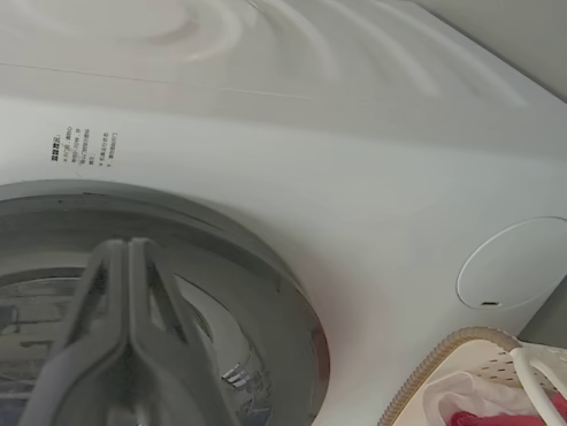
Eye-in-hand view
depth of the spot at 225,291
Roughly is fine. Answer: ~19 in
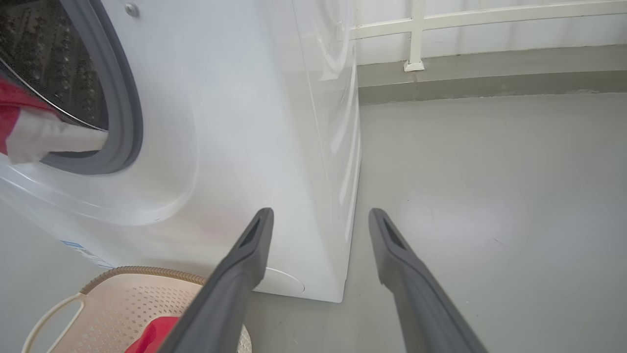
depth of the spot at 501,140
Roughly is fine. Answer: ~27 in
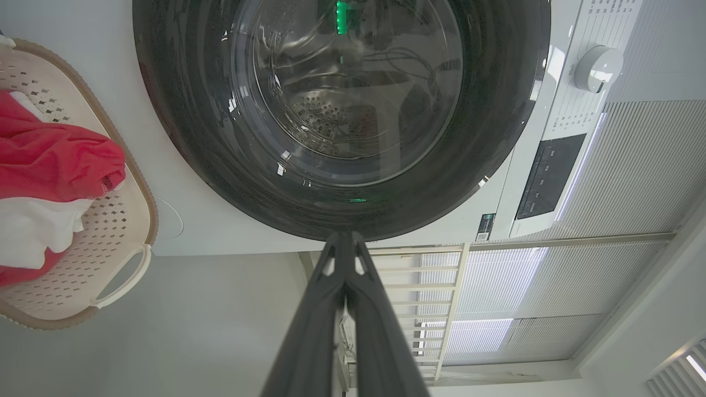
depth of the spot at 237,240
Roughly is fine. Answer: ~19 in
